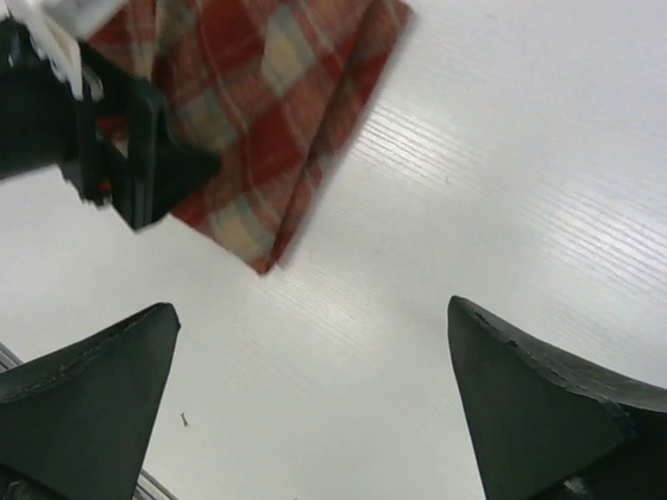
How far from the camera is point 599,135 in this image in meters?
0.276

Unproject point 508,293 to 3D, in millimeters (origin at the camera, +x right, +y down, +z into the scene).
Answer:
(111, 28, 300)

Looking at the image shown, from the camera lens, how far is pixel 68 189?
43.0cm

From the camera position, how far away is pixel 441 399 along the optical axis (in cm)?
32.0

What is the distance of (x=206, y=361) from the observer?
38.8cm

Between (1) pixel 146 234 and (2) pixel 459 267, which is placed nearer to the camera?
(2) pixel 459 267

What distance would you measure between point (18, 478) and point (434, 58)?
306mm

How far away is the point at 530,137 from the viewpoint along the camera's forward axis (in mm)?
289

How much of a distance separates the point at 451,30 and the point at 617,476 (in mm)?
296

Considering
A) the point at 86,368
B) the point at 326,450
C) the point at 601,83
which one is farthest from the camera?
the point at 326,450

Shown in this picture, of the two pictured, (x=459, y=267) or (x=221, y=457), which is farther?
(x=221, y=457)

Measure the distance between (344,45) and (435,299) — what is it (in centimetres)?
17.8

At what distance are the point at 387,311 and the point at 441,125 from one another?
131 mm

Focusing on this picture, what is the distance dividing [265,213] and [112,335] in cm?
23.6

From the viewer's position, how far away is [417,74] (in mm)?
310

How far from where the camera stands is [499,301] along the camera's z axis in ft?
0.990

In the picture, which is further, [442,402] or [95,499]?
[442,402]

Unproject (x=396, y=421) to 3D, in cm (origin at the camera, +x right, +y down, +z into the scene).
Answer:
(4.5, 12.1, 33.2)

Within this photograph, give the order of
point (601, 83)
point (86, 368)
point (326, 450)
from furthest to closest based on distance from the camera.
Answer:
1. point (326, 450)
2. point (601, 83)
3. point (86, 368)

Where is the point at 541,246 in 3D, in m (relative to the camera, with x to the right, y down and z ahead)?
(0.128, -0.002, 0.291)

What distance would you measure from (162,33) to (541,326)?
13.44 inches

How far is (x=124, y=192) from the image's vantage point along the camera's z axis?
0.942 feet

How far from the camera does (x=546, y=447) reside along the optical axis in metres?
0.084
